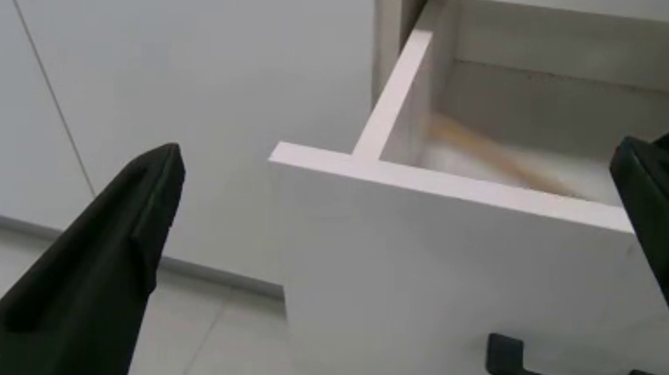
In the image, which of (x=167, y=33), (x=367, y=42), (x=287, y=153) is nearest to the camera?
(x=287, y=153)

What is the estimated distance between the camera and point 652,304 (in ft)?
0.949

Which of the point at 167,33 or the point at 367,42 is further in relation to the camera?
the point at 167,33

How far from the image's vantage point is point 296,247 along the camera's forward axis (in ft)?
1.148

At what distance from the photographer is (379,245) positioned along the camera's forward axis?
0.326 m

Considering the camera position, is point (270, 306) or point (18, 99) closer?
point (18, 99)

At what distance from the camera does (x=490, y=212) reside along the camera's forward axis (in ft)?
0.938

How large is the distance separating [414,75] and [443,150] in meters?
0.149

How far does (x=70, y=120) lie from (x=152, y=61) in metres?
0.163

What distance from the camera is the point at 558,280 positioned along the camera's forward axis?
0.980ft

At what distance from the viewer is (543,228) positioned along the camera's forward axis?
0.921ft

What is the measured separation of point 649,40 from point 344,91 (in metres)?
0.355

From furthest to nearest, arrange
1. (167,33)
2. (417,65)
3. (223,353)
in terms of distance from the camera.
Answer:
(223,353)
(167,33)
(417,65)

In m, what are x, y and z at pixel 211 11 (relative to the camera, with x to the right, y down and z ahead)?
(-0.113, -0.162, 0.535)

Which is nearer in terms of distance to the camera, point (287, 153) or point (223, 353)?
point (287, 153)

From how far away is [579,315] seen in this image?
0.310m

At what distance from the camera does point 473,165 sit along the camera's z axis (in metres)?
0.563

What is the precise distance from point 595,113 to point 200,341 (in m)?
0.589

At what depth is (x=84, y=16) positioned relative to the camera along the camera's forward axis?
1.919 ft

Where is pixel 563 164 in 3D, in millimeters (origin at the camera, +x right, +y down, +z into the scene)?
(230, -23, 563)

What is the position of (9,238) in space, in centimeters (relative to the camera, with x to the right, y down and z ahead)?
(-52.3, 8.3, 94.7)

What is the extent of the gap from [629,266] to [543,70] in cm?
44.6

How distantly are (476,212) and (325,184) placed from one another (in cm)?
8.2
